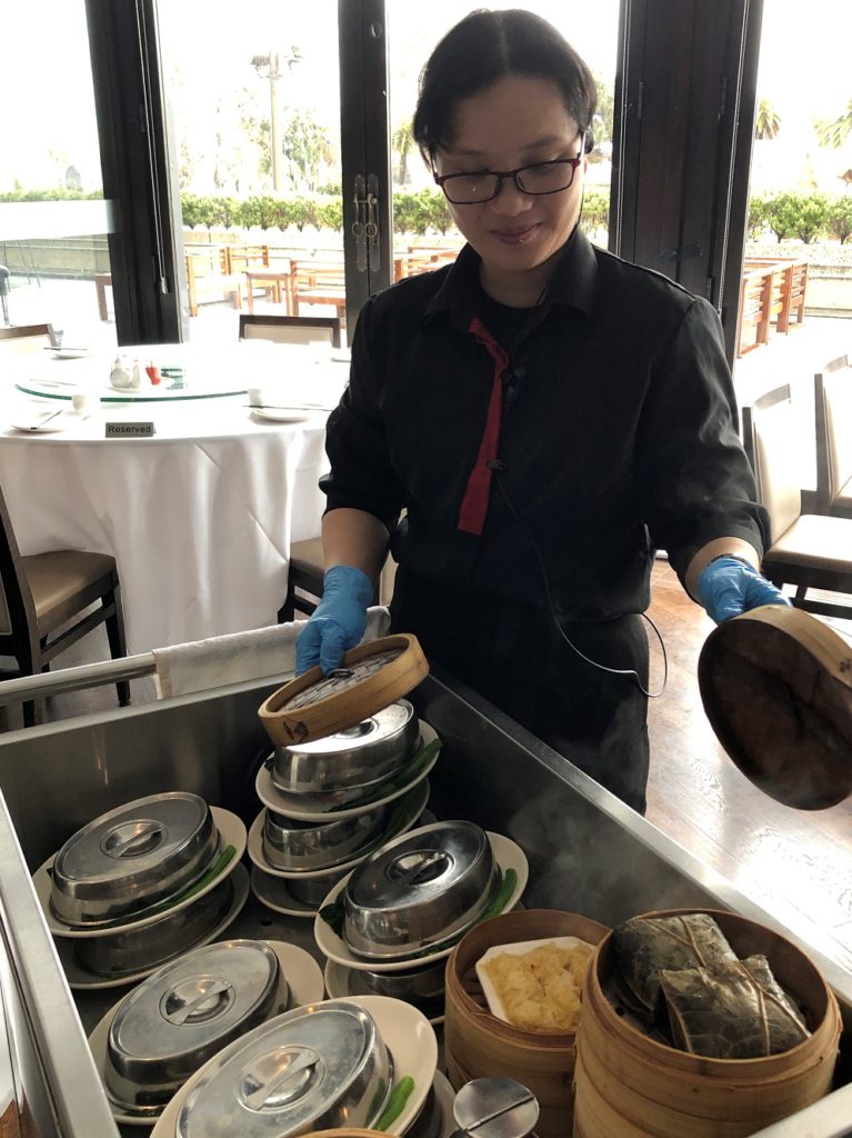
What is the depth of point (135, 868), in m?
0.933
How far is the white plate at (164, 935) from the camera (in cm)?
91.5
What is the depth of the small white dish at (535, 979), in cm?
76.9
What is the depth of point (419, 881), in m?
0.852
